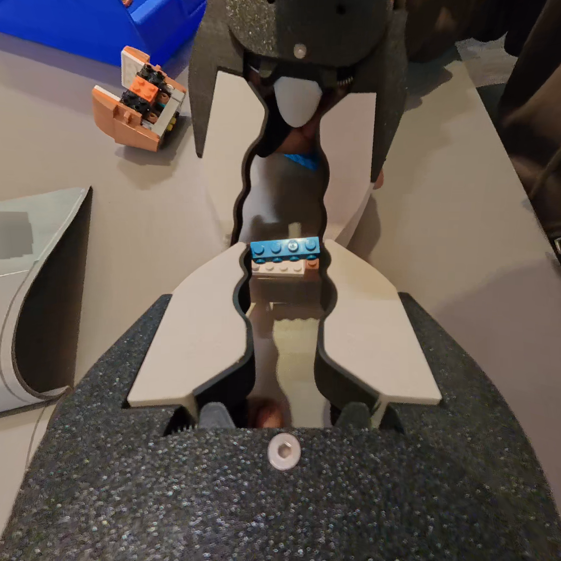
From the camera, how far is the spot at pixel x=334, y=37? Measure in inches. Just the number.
4.5

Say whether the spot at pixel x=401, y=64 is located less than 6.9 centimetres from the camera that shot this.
no

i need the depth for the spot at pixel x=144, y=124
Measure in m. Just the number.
0.208

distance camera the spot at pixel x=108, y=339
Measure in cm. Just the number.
18.1

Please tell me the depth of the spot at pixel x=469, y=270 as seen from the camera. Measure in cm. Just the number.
18.5

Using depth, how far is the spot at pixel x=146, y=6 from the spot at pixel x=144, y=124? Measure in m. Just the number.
0.117

